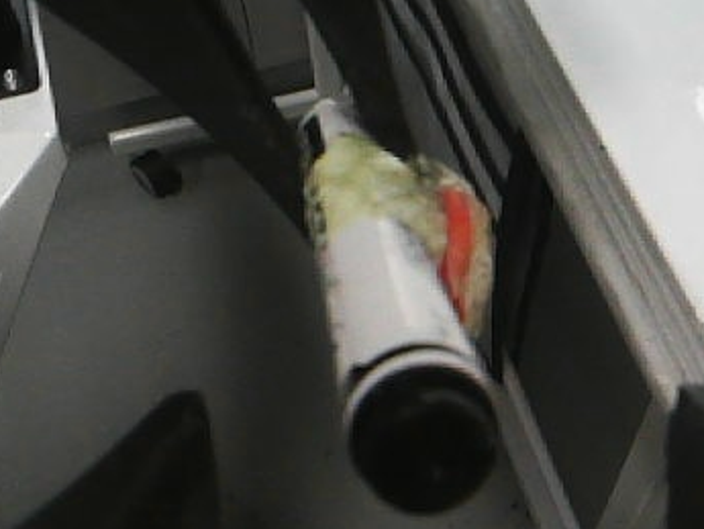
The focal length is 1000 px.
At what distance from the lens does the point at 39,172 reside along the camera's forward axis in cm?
45.4

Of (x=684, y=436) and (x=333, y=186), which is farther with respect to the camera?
(x=333, y=186)

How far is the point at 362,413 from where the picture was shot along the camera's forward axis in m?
0.10

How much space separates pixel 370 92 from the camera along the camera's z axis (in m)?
0.18

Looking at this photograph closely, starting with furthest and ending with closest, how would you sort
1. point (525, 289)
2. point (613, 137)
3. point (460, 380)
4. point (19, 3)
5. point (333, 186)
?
point (525, 289), point (19, 3), point (613, 137), point (333, 186), point (460, 380)

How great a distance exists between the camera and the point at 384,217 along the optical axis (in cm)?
13.7

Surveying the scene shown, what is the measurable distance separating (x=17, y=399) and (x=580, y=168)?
1056 millimetres

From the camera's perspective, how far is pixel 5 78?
45.4 centimetres

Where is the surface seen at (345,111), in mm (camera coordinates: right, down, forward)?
(-1, -29, 186)

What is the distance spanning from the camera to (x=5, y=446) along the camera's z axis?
1196 millimetres

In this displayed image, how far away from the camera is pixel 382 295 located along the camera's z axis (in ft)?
0.38

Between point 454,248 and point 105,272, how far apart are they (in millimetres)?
1205

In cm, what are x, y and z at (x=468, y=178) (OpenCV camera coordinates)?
(6.7, -5.0, 57.5)

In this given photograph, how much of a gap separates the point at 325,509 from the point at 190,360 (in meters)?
0.25

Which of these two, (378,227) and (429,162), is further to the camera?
(429,162)

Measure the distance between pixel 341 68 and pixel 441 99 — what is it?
411mm

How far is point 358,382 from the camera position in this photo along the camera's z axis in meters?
0.10

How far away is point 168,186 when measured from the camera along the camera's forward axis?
1.35m

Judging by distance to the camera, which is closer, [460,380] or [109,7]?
[460,380]

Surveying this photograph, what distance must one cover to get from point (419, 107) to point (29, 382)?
0.77 m

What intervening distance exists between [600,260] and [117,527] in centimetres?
20.8

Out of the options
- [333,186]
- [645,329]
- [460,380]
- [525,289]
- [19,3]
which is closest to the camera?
[460,380]

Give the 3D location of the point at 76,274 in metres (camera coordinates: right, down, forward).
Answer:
(-0.343, 0.011, 1.305)
